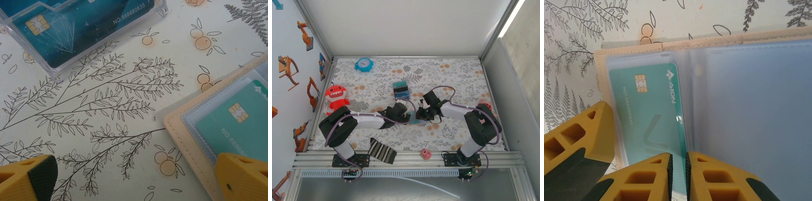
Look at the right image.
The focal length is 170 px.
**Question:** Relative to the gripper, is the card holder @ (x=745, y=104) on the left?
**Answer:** No

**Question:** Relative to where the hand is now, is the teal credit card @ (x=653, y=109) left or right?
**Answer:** Left, that's it.

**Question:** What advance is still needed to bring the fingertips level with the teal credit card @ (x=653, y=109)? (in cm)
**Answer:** 2 cm in the pointing direction.

